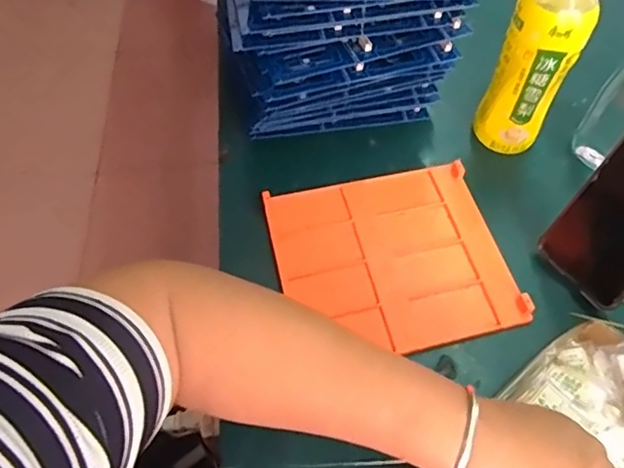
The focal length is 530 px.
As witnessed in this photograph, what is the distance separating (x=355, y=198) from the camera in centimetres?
50.5

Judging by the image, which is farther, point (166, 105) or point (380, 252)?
point (166, 105)

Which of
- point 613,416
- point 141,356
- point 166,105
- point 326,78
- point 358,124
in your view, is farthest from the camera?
point 166,105

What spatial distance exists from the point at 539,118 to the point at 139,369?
42.3cm

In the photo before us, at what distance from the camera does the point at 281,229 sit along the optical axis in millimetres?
488

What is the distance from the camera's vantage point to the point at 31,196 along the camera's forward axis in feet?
5.810

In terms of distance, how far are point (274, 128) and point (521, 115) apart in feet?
0.800

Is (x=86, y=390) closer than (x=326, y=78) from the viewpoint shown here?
Yes

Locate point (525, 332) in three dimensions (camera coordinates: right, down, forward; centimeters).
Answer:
(17.7, 8.0, 44.6)

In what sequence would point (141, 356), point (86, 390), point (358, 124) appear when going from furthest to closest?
1. point (358, 124)
2. point (141, 356)
3. point (86, 390)

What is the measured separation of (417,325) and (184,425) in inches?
8.93

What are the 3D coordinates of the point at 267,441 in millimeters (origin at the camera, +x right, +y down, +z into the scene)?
(-30, 143, 395)

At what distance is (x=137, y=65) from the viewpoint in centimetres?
189.3

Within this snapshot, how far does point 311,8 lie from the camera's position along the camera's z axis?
16.79 inches

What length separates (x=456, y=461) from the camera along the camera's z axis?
29.9cm

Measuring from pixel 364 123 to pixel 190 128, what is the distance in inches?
34.58

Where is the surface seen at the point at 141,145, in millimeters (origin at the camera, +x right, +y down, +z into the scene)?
(-438, -233, 1384)

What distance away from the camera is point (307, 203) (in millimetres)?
502

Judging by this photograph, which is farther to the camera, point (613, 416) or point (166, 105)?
point (166, 105)

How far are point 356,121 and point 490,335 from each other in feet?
0.824

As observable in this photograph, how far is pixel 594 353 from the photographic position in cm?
41.5

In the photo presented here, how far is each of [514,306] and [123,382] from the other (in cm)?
31.7

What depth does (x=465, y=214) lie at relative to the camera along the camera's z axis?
500 mm
